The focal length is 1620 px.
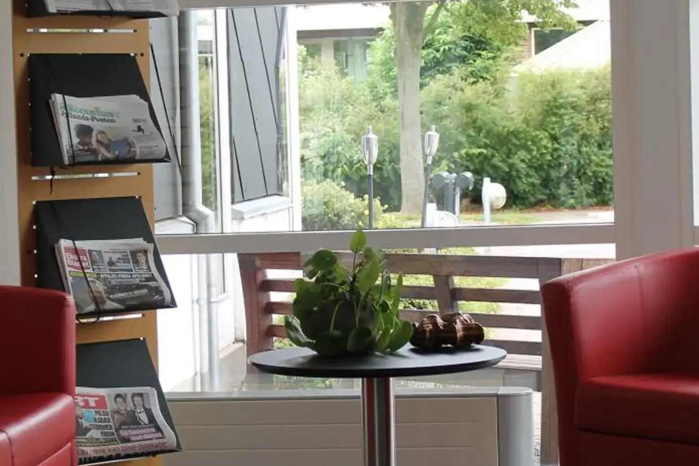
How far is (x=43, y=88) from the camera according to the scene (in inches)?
199

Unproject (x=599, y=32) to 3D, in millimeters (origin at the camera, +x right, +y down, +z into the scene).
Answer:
(862, -693, 5590)

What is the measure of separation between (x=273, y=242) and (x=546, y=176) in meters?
0.99

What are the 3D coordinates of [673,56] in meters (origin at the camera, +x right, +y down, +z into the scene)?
(1.09, -0.59, 5.46)

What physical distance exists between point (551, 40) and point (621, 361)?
4.71 feet

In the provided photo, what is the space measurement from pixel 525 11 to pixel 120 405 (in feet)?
6.39

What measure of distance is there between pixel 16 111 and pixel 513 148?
68.1 inches

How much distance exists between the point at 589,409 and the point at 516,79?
1.58 m

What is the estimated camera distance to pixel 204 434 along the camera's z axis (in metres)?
5.49

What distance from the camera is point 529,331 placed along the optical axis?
559cm

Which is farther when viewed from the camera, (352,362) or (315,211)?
(315,211)

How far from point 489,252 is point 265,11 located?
1163mm

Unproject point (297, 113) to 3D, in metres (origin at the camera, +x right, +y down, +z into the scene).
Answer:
(-0.18, -0.42, 5.72)

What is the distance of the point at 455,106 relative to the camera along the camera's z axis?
5.68 metres

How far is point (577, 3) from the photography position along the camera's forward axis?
18.3 ft

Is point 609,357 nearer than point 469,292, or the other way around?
point 609,357

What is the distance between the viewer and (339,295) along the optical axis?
4.55m

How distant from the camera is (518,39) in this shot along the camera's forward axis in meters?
5.64

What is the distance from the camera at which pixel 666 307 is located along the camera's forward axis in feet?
15.8

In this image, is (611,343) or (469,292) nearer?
(611,343)

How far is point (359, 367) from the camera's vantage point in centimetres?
438
